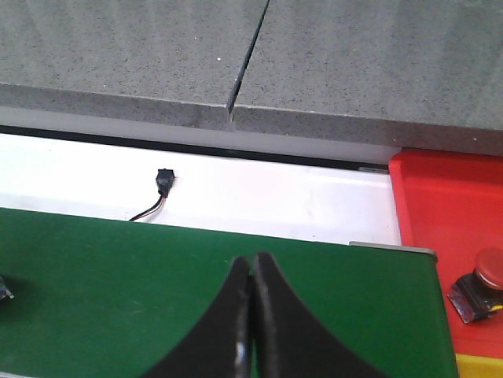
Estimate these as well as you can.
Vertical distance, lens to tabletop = 37.0cm
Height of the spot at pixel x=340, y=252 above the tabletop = 7.0cm
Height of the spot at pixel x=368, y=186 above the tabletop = 0.0cm
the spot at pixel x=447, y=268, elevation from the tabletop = 0.0cm
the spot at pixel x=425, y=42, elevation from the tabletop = 9.6cm
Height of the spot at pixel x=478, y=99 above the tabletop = 9.6cm
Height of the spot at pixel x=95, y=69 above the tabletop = 9.6cm
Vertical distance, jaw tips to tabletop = 26.5cm
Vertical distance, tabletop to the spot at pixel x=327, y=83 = 9.6cm
